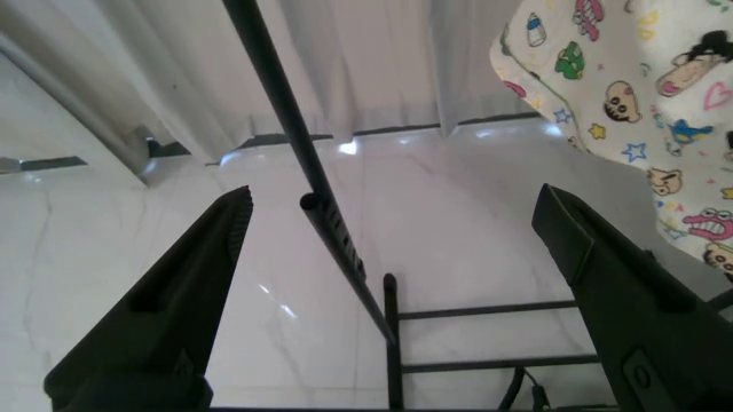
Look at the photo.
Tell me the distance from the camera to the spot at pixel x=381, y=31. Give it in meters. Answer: about 1.079m
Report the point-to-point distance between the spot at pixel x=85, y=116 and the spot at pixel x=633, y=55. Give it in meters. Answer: about 1.507m
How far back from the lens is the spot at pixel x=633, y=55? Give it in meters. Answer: about 0.374m
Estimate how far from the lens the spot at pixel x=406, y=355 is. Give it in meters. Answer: about 1.008m
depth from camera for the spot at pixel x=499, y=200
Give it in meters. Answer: about 1.197m
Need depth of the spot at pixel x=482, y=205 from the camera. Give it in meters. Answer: about 1.202m
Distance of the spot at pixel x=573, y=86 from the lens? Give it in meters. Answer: about 0.473m
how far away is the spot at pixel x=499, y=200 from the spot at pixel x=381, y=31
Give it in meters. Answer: about 0.641m
